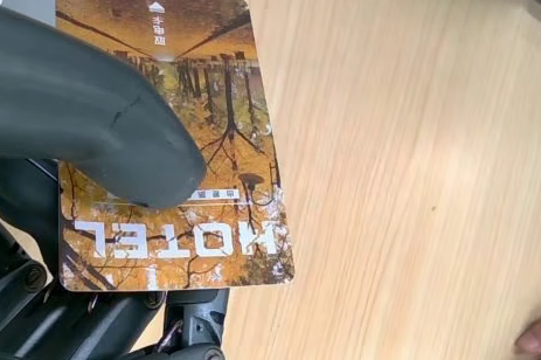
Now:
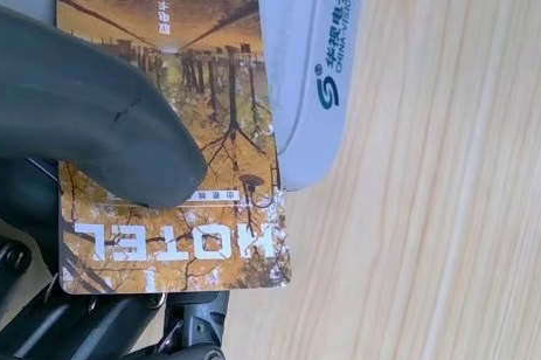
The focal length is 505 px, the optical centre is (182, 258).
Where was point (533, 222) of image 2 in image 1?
[305, 185]
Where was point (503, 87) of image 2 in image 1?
[283, 79]
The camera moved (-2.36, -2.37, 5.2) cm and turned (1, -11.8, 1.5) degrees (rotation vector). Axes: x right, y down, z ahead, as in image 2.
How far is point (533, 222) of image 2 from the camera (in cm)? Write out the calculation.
Match in image 1: (305, 185)
Lens distortion: small
Corrected for the turn = (305, 185) rotated by (-1, 11.8, -1.5) degrees = (420, 184)
Disparity in x = 420 - 533 = -113 px
Pixels from centre = 420 - 182 = 238 px
Depth = (focal length * move right - pixels from centre * move ahead) / disparity = (505 * (-2.36) - 238 * 5.2) / (-113) = (-1191.8 - 1237.6) / (-113) = -2429.4 / (-113) = 21.5 cm
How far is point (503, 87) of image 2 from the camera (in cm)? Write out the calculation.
Match in image 1: (283, 79)
Lens distortion: small
Corrected for the turn = (283, 79) rotated by (-1, 11.8, -1.5) degrees = (391, 74)
Disparity in x = 391 - 503 = -112 px
Pixels from centre = 391 - 182 = 209 px
Depth = (focal length * move right - pixels from centre * move ahead) / disparity = (505 * (-2.36) - 209 * 5.2) / (-112) = (-1191.8 - 1086.8) / (-112) = -2278.6 / (-112) = 20.3 cm
